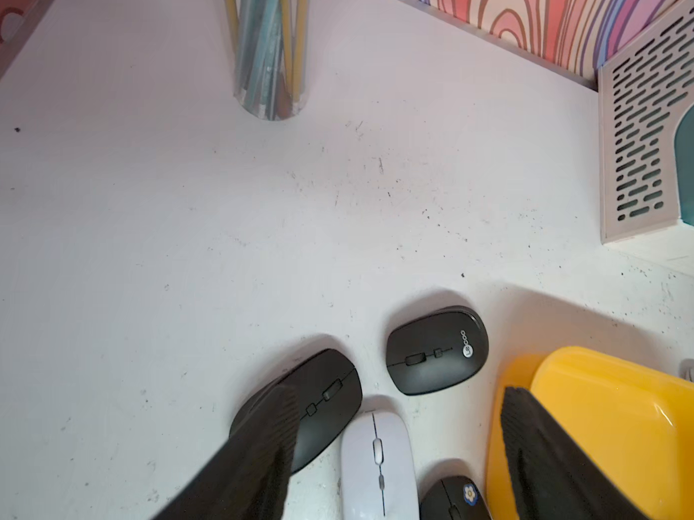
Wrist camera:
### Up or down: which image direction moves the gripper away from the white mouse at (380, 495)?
Up

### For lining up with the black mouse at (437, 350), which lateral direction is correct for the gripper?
Right

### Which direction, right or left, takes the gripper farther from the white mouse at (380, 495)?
Right

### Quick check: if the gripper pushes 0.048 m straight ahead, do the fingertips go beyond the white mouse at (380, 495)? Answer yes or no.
No

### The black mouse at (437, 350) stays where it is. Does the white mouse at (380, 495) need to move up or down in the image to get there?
Up

